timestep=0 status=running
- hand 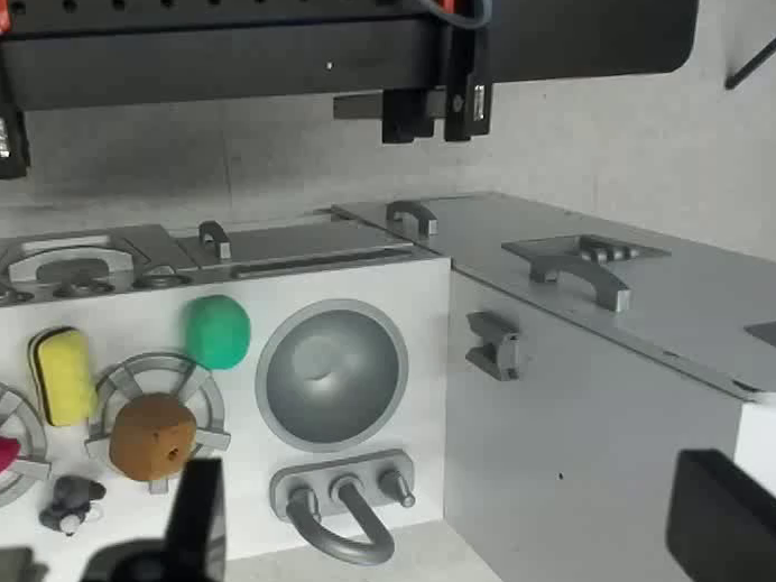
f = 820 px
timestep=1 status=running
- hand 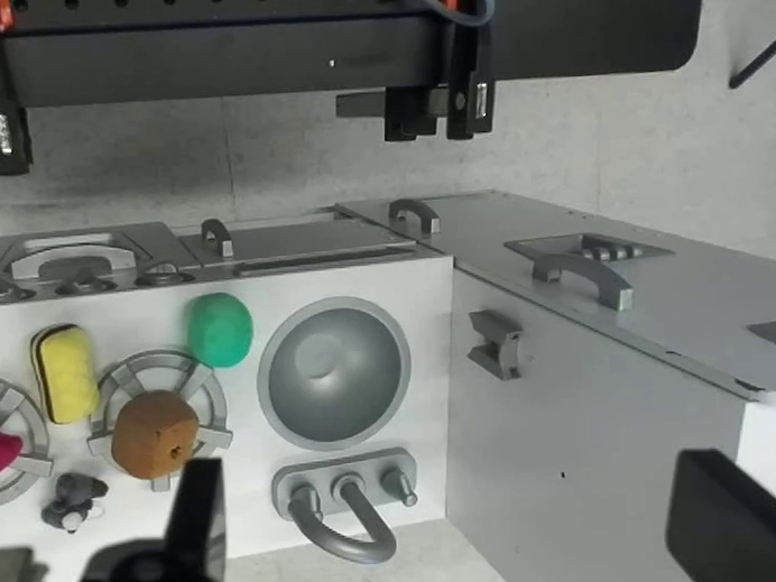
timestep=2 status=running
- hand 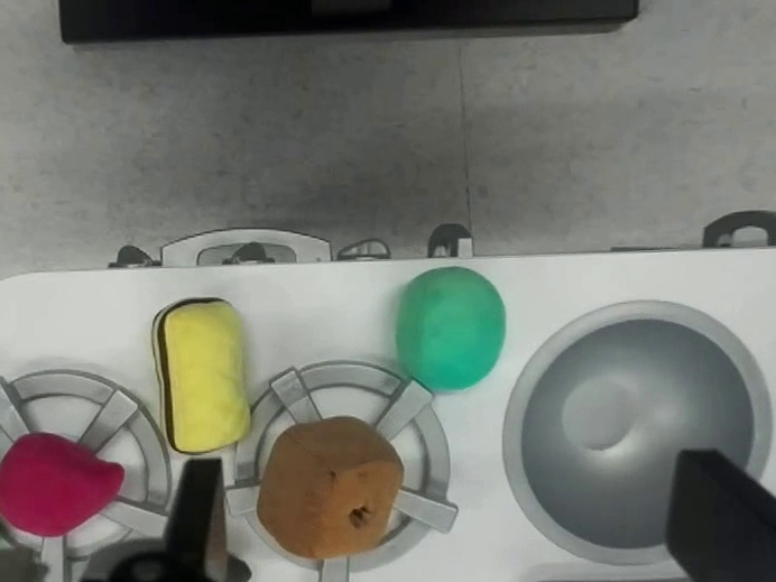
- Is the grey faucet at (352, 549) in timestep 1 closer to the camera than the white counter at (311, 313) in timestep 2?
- Nope.
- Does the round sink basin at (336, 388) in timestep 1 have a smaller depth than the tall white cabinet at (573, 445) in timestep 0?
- Nope.
